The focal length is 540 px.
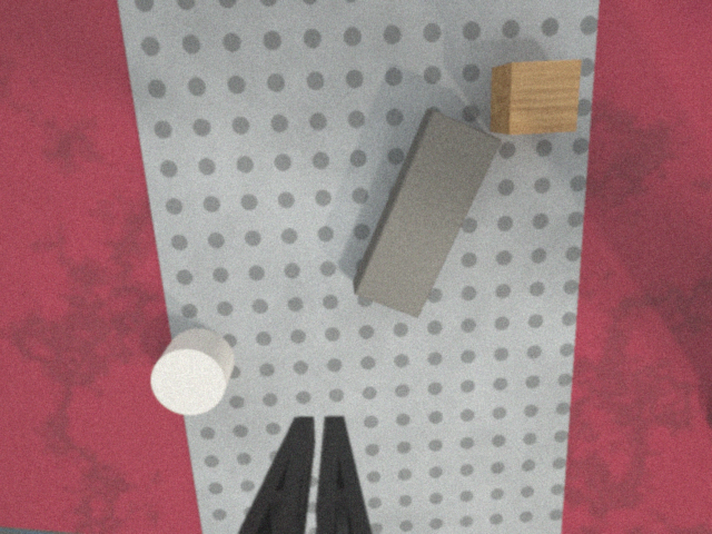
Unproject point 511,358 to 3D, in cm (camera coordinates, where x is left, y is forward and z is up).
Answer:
(-9.6, 33.5, -5.7)

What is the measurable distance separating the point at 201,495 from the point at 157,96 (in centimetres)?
24.9

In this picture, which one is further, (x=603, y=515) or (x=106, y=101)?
(x=603, y=515)

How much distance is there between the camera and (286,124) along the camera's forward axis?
0.29 meters

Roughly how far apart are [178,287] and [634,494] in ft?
1.09

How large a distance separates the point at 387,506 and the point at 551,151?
9.81 inches

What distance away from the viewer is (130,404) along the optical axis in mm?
335

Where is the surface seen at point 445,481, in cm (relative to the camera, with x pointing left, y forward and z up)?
(-5.9, 35.8, -14.2)

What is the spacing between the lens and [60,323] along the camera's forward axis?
0.32 m

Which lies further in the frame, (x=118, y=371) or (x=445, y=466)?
(x=445, y=466)

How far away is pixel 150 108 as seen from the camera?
0.28 m

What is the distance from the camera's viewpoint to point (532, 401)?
0.34m

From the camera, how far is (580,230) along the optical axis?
313mm

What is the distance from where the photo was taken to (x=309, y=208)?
0.30m

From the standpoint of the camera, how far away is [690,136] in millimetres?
304

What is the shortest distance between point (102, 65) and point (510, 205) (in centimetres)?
23.1

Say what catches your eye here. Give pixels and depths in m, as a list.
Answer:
- cap [193,372]: 0.295 m
- block [535,97]: 0.259 m

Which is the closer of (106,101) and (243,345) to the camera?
(106,101)
